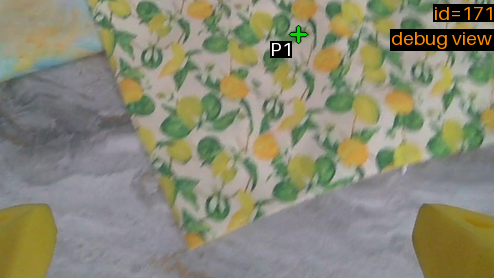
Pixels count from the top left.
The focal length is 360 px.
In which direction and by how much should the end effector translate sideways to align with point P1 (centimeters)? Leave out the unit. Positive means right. 6
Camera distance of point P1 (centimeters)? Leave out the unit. 32
